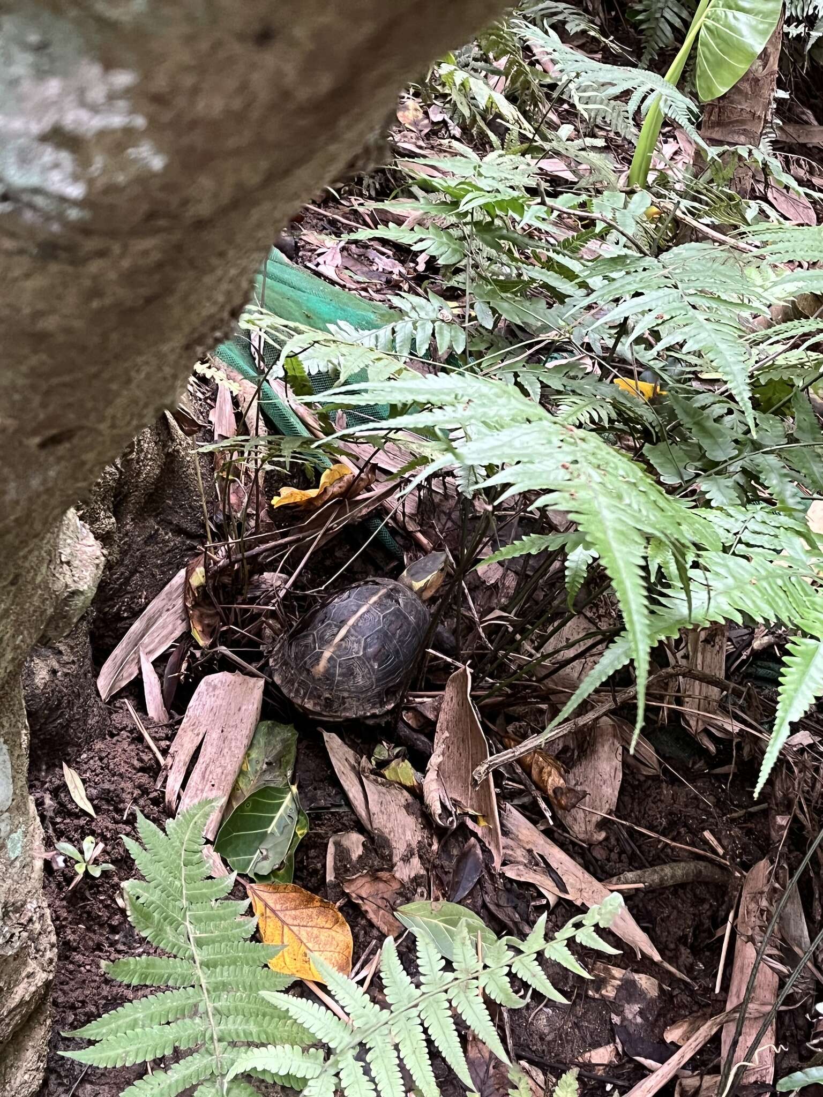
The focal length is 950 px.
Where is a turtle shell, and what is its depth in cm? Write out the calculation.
Position in the image: (353, 652)
Opposite edges: (290, 700), (419, 600)
Apparent span = √((419 - 290)² + (700 - 600)²) = 163 px
Actual span ≈ 15.7 cm
Depth = focal length × actual span / apparent span = 950 × 15.7 / 163 = 91.5 cm
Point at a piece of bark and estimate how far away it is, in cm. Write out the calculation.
Position in the image: (762, 982)
Opposite edges: (748, 1083), (760, 861)
Apparent span = √((760 - 748)² + (1083 - 861)²) = 222 px
Actual span ≈ 18.6 cm
Depth = focal length × actual span / apparent span = 950 × 18.6 / 222 = 79.6 cm
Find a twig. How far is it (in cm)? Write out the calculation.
Position in the image: (591, 718)
Opposite edges: (473, 774), (723, 678)
Apparent span = √((723 - 473)² + (774 - 678)²) = 268 px
Actual span ≈ 23.0 cm
Depth = focal length × actual span / apparent span = 950 × 23.0 / 268 = 81.5 cm
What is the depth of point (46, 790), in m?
0.728
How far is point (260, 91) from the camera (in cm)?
31.4
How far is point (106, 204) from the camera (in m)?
0.326
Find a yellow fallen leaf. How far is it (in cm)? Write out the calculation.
Position in the image: (301, 929)
Opposite edges: (246, 884), (349, 973)
Apparent span = √((349 - 246)² + (973 - 884)²) = 136 px
Actual span ≈ 10.4 cm
Depth = focal length × actual span / apparent span = 950 × 10.4 / 136 = 72.6 cm
